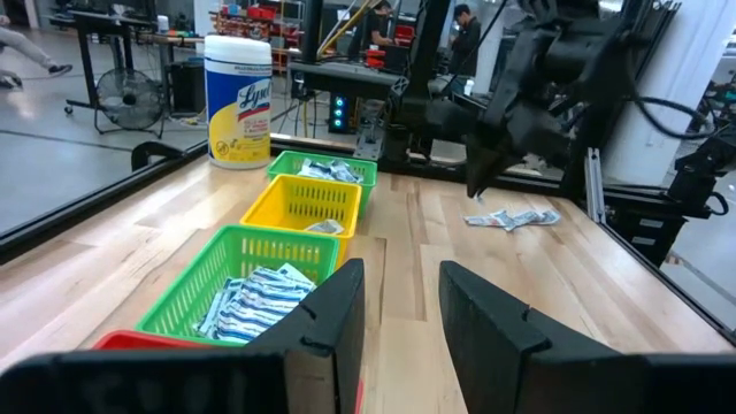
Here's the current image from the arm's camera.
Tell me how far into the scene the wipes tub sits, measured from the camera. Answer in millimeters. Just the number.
618
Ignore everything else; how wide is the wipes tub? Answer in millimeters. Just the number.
106
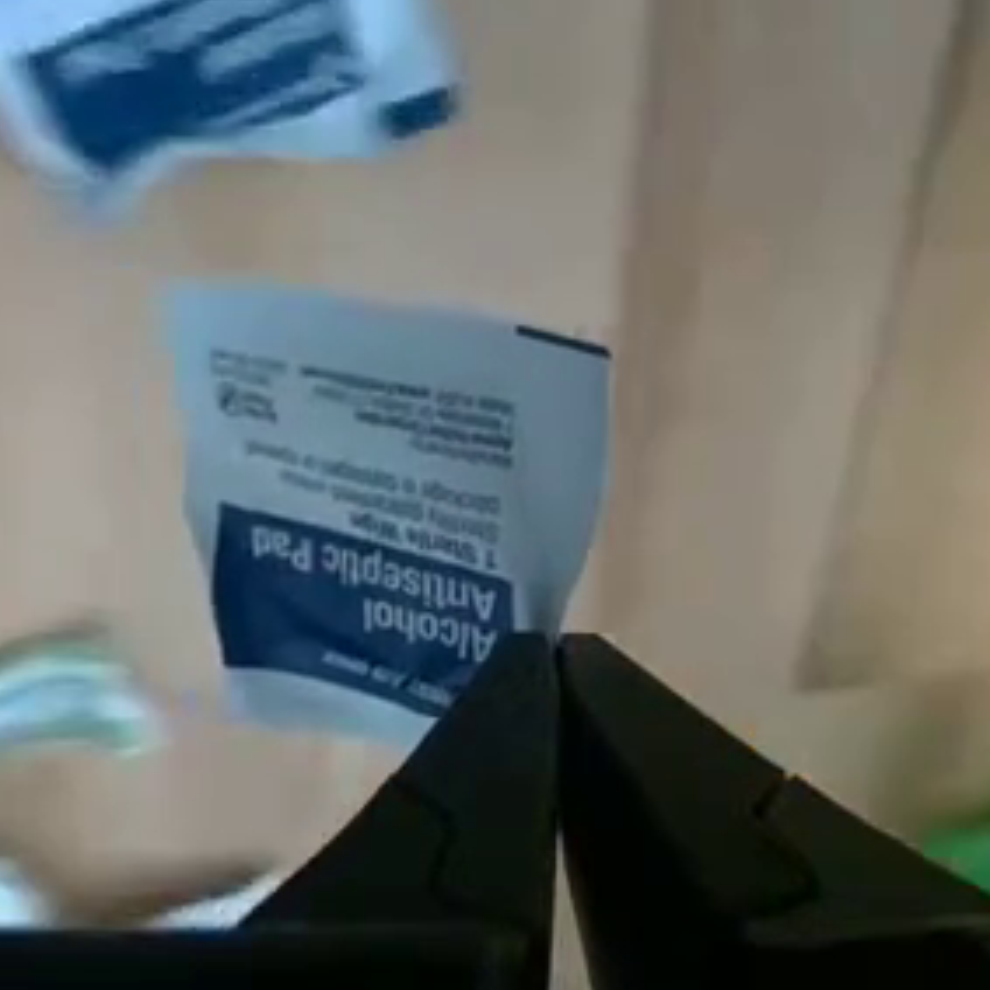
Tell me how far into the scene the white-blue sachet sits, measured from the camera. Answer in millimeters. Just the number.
103
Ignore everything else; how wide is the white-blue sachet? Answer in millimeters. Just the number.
38
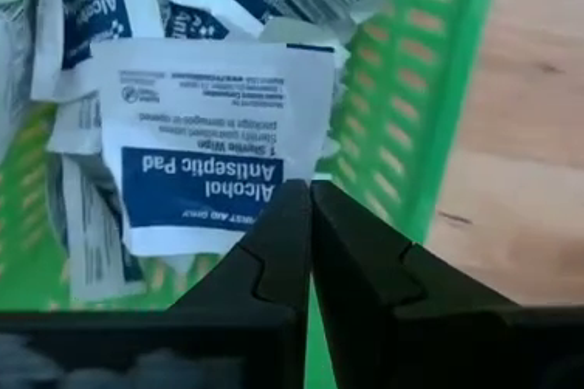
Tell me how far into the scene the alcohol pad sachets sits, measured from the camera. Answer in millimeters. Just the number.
113
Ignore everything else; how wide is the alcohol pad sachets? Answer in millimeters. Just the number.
50
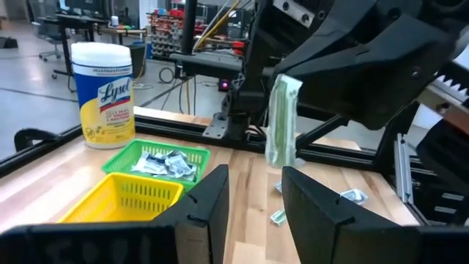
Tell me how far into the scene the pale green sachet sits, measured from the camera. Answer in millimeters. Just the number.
105
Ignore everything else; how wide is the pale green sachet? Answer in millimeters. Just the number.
12
